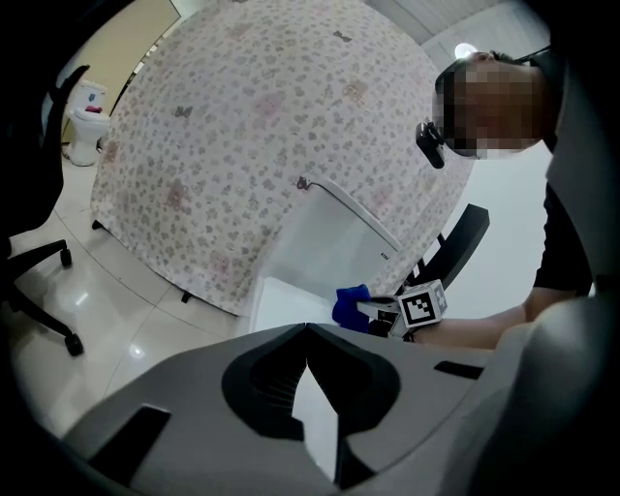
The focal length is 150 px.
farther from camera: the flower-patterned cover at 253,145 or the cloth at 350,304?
The flower-patterned cover
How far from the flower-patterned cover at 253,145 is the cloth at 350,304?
23.5 inches
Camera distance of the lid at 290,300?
13.5 inches
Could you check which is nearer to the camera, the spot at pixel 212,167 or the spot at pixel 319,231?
The spot at pixel 319,231
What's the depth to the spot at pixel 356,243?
15.8 inches
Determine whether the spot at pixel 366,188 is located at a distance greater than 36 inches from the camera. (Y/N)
N
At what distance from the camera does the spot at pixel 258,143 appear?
17.1 inches
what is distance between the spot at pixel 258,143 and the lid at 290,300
20.6 inches
